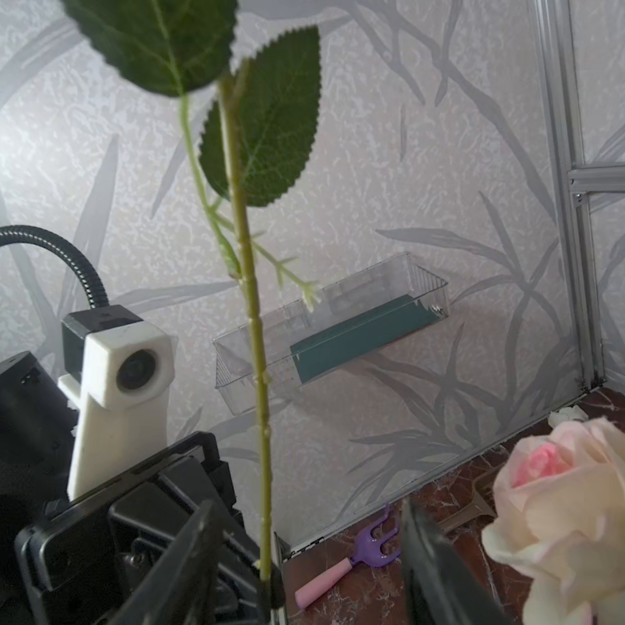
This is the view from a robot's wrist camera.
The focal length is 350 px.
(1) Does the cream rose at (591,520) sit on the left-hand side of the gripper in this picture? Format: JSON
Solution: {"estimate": false}
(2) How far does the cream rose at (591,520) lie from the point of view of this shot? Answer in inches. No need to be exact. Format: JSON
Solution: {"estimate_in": 5}
